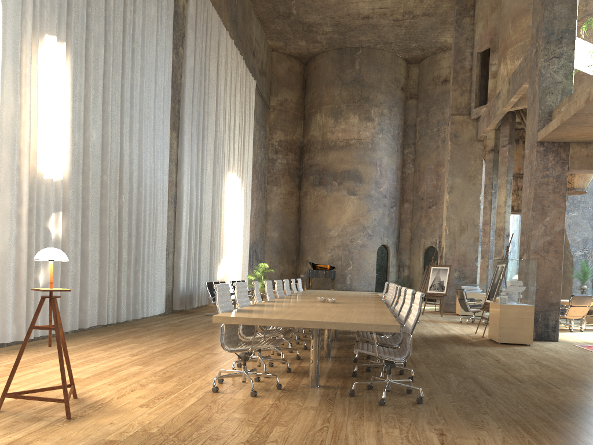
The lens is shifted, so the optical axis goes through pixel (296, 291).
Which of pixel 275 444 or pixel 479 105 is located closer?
pixel 275 444

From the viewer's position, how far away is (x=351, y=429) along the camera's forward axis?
12.5 feet

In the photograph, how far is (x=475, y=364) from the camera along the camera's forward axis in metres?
6.91

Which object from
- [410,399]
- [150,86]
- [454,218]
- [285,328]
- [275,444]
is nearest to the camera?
[275,444]

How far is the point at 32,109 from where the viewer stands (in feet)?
23.0

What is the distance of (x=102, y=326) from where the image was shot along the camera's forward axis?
9.49m

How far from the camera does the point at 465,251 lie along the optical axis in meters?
16.8

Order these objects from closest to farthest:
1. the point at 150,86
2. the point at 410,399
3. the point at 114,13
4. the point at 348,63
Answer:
the point at 410,399 < the point at 114,13 < the point at 150,86 < the point at 348,63

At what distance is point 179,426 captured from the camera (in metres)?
3.75

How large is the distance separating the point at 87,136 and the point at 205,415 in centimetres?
622

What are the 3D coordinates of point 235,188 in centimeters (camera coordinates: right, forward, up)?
(-213, 1794, 362)

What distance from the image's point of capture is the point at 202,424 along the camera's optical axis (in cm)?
381

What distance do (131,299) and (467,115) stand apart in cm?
1256

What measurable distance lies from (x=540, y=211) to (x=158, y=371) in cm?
793

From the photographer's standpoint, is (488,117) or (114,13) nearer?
(114,13)

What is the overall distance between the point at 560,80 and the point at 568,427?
321 inches

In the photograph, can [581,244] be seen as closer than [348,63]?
Yes

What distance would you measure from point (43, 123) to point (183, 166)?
572 centimetres

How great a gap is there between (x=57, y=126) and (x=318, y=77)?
18930 mm

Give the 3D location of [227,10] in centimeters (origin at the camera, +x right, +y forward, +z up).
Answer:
(-225, 1658, 914)

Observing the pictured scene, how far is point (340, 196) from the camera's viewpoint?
23.7 m

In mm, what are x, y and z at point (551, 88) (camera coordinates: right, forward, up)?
(4886, 9770, 3884)

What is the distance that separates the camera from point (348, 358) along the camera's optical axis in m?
6.99
